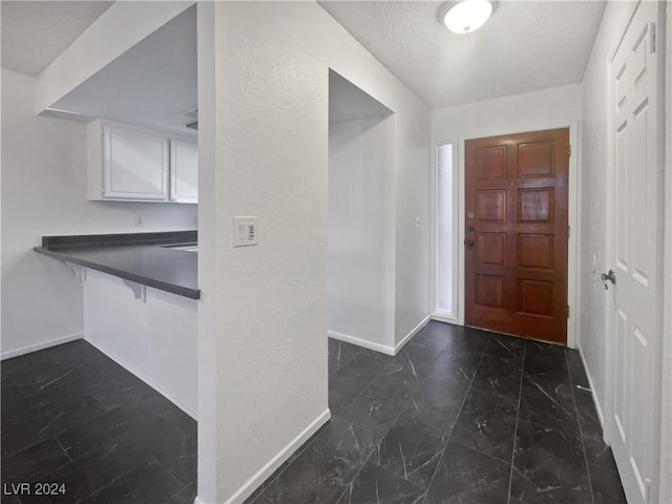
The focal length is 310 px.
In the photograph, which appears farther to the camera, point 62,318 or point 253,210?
point 62,318

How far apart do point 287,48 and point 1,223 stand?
9.04 feet

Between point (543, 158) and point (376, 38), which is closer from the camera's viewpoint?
point (376, 38)

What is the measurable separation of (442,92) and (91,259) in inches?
124

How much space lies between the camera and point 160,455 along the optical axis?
5.11ft

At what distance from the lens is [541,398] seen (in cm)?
201

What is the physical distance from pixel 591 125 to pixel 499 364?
1.87 meters

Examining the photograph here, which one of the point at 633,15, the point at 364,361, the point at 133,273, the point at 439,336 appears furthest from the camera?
the point at 439,336

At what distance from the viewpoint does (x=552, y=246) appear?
289 centimetres

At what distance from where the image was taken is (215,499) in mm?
1224

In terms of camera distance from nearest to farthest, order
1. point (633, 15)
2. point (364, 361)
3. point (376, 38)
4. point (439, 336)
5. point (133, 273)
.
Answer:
point (633, 15), point (133, 273), point (376, 38), point (364, 361), point (439, 336)

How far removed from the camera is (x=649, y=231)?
101 cm

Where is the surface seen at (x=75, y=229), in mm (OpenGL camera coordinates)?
(-2418, 209, -2887)

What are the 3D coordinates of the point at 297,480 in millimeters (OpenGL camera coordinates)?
(-174, -1039, -1417)

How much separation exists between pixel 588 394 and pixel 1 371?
4.19m

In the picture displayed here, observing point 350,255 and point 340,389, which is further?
point 350,255

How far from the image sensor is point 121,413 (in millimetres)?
1885

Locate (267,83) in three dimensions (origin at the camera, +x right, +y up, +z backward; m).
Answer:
(-0.30, 0.73, -1.36)

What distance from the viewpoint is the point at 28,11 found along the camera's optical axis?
1.81 meters

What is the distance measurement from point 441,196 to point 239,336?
2861mm

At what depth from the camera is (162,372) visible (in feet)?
6.65

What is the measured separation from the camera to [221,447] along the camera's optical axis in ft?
4.06

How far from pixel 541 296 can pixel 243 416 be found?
2888mm
